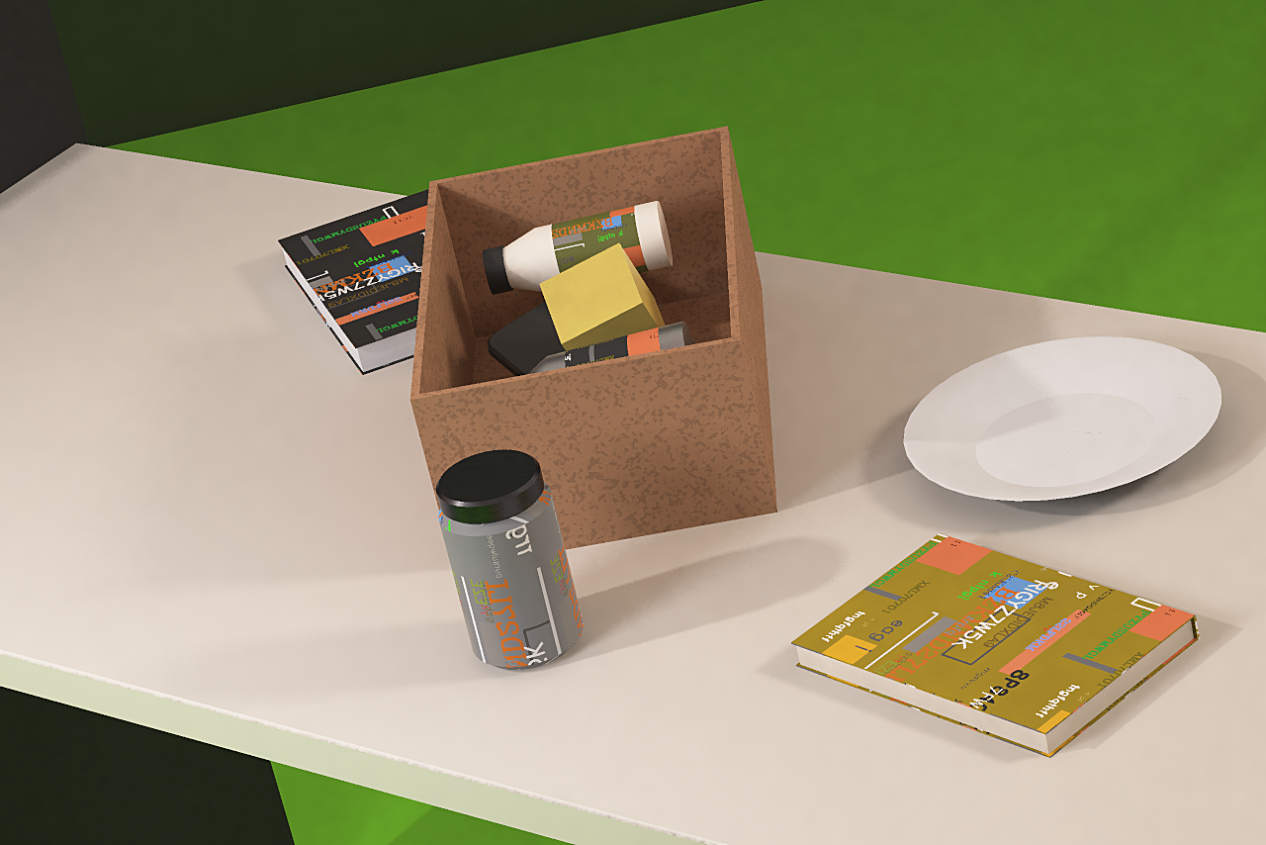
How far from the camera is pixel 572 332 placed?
2.56m

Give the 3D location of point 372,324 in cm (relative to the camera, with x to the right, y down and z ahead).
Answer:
(-17.5, -6.6, 279.0)

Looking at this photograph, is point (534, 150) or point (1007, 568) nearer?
point (1007, 568)

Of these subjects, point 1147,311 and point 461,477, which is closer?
point 461,477

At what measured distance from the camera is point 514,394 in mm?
2469

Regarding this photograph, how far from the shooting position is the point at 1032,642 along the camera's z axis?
2297 millimetres

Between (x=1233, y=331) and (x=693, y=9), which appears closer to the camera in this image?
(x=1233, y=331)

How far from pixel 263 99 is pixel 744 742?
9.620 ft

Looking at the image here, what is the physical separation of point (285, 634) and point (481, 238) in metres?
0.37

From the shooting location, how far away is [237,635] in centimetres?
251.1

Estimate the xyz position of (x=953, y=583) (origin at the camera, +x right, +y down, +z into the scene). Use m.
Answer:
(0.183, 0.092, 2.367)

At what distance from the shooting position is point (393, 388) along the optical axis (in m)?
2.75

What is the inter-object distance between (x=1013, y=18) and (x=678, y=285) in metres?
2.24

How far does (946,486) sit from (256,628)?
16.77 inches

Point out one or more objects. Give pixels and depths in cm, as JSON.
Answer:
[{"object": "book", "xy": [996, 643], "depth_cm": 230.3}, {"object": "plate", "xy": [1062, 419], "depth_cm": 252.9}]

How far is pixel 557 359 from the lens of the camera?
8.259ft

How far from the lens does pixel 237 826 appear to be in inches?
137.12

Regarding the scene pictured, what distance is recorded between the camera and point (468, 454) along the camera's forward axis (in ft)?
8.16
